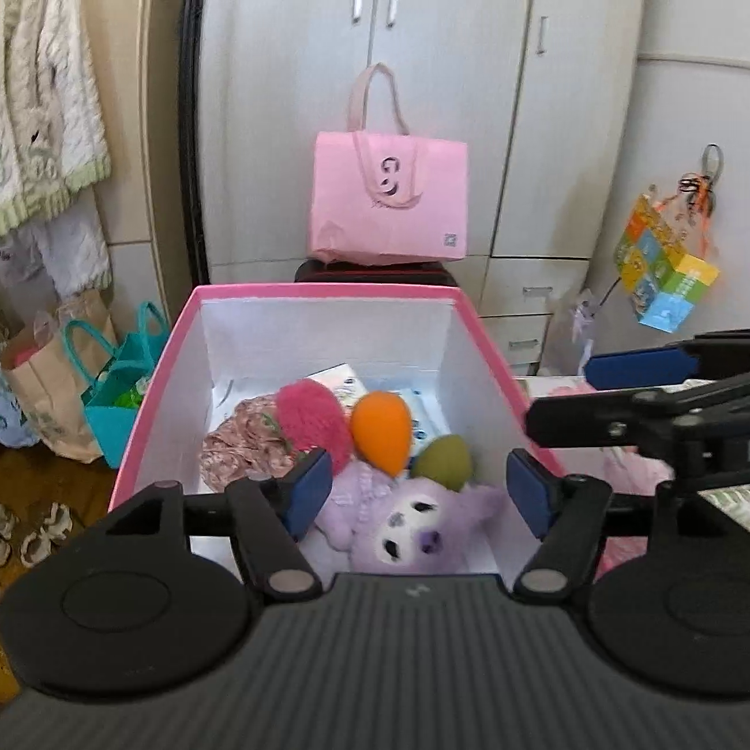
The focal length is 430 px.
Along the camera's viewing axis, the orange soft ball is 0.261 m out.
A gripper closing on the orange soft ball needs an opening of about 0.037 m.
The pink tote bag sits 0.810 m from the camera.
